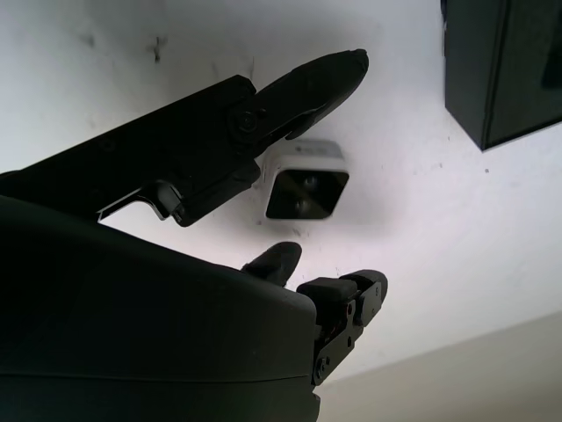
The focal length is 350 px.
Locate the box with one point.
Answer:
(500,71)

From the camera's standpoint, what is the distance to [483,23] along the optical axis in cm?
12.0

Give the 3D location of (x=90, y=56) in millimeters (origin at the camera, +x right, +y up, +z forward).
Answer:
(-78, 62, 136)

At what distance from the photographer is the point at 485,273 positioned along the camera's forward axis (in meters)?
0.35

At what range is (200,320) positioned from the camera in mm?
65

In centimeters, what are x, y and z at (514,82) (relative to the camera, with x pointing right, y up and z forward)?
(8.6, 4.9, 13.0)

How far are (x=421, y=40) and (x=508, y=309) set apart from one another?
417 millimetres

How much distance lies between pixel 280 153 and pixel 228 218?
6.9 cm

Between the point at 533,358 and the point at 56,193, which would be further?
the point at 533,358

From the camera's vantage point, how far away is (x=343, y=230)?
0.26m

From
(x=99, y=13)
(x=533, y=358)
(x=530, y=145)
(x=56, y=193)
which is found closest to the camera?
(x=56, y=193)

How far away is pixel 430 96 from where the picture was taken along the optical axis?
6.99 inches

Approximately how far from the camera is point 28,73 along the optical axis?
5.37 inches

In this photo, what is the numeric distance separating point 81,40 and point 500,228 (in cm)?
31.3

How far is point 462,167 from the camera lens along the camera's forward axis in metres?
0.22

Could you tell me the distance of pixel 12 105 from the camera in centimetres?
14.5

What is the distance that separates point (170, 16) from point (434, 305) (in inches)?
14.97

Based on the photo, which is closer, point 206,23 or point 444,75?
point 206,23
